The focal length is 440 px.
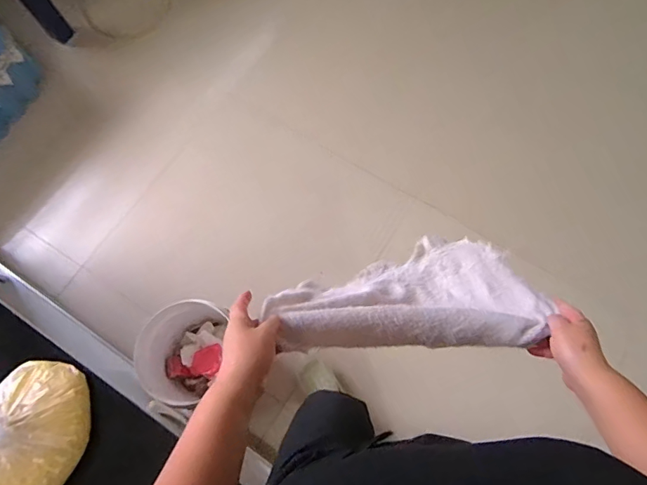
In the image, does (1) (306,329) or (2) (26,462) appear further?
(2) (26,462)

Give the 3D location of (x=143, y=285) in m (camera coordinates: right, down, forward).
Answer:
(-0.637, 0.155, 1.585)

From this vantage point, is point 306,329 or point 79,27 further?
point 79,27

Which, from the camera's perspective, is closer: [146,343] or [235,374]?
[235,374]

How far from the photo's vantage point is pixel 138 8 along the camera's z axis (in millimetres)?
1986

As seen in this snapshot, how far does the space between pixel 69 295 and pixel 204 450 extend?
131.9 cm

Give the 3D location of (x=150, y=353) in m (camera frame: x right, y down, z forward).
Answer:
(-0.450, 0.293, 1.161)

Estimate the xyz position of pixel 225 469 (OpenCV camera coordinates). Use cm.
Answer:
(-8.7, 20.4, 39.2)

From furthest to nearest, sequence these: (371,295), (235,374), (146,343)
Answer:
(146,343) > (371,295) > (235,374)

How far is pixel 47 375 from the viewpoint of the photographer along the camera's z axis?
869mm

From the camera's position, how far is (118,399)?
35.29 inches

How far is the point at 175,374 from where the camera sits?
1261 millimetres

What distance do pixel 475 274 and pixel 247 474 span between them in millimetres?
804

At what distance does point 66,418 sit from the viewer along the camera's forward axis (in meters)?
0.840

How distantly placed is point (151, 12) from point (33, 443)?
73.85 inches

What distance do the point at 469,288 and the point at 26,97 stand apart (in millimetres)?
1733

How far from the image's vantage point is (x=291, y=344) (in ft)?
1.703

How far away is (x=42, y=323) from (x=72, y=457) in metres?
0.565

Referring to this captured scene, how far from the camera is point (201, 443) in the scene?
1.288ft

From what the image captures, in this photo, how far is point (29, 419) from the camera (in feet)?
2.684

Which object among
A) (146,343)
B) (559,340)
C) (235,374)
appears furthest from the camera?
(146,343)

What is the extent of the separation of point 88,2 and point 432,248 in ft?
6.115

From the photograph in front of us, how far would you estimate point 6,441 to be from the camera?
2.609 ft
